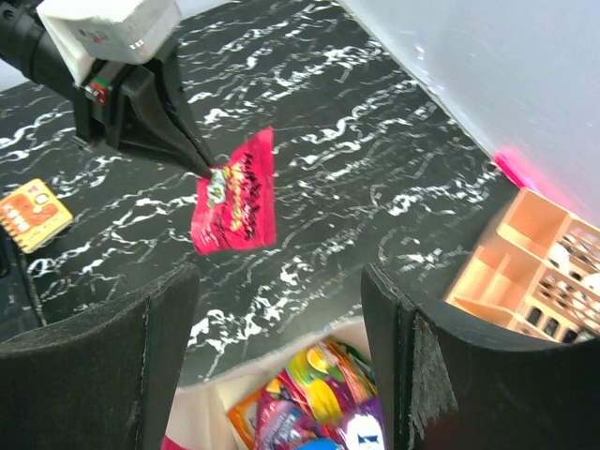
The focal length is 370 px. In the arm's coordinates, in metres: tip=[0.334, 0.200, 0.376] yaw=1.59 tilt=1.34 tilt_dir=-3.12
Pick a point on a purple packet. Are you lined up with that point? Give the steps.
Purple packet: pixel (361, 426)
Where the gripper would land if lowered straight down: (294, 361)
Gap right in the image ≈ 0.061 m
Gap up in the image ≈ -0.064 m
Image right, in the arm's axes = (cos(yaw), sin(yaw)) = (cos(1.59), sin(1.59)) = (-0.019, 1.000)
Image up, in the arm's axes = (-sin(yaw), cos(yaw)) = (-1.000, -0.019)
Move = gap right · image right + gap up · image up = 0.061 · (-0.019, 1.000) + (-0.064) · (-1.000, -0.019) = (0.063, 0.062) m
New position = tip + move = (0.334, 0.200) + (0.063, 0.062) = (0.397, 0.262) m
Distance to move = √(0.063² + 0.062²) = 0.088 m
Lined up (within 0.02 m)? 0.088 ≥ 0.02, so no
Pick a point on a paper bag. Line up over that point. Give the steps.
Paper bag: pixel (199, 426)
Where the gripper would land if lowered straight down: (294, 361)
Gap right in the image ≈ -0.095 m
Gap up in the image ≈ -0.063 m
Image right, in the arm's axes = (cos(yaw), sin(yaw)) = (cos(1.59), sin(1.59)) = (-0.019, 1.000)
Image up, in the arm's axes = (-sin(yaw), cos(yaw)) = (-1.000, -0.019)
Move = gap right · image right + gap up · image up = -0.095 · (-0.019, 1.000) + (-0.063) · (-1.000, -0.019) = (0.065, -0.094) m
New position = tip + move = (0.334, 0.200) + (0.065, -0.094) = (0.399, 0.106) m
Distance to move = √(0.065² + (-0.094)²) = 0.114 m
Already lined up (within 0.02 m)? 0.114 ≥ 0.02, so no
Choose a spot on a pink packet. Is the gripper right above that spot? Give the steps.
Pink packet: pixel (234, 213)
Where the gripper would land if lowered straight down: (294, 361)
Gap right in the image ≈ -0.044 m
Gap up in the image ≈ 0.091 m
Image right, in the arm's axes = (cos(yaw), sin(yaw)) = (cos(1.59), sin(1.59)) = (-0.019, 1.000)
Image up, in the arm's axes = (-sin(yaw), cos(yaw)) = (-1.000, -0.019)
Move = gap right · image right + gap up · image up = -0.044 · (-0.019, 1.000) + 0.091 · (-1.000, -0.019) = (-0.090, -0.046) m
New position = tip + move = (0.334, 0.200) + (-0.090, -0.046) = (0.244, 0.154) m
Distance to move = √((-0.090)² + (-0.046)²) = 0.101 m
Lined up (within 0.02 m)? 0.101 ≥ 0.02, so no
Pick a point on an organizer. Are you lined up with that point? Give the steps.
Organizer: pixel (530, 277)
Where the gripper would land if lowered straight down: (294, 361)
Gap right in the image ≈ 0.283 m
Gap up in the image ≈ 0.089 m
Image right, in the arm's axes = (cos(yaw), sin(yaw)) = (cos(1.59), sin(1.59)) = (-0.019, 1.000)
Image up, in the arm's axes = (-sin(yaw), cos(yaw)) = (-1.000, -0.019)
Move = gap right · image right + gap up · image up = 0.283 · (-0.019, 1.000) + 0.089 · (-1.000, -0.019) = (-0.094, 0.281) m
New position = tip + move = (0.334, 0.200) + (-0.094, 0.281) = (0.240, 0.481) m
Distance to move = √((-0.094)² + 0.281²) = 0.296 m
Lined up (within 0.02 m)? 0.296 ≥ 0.02, so no
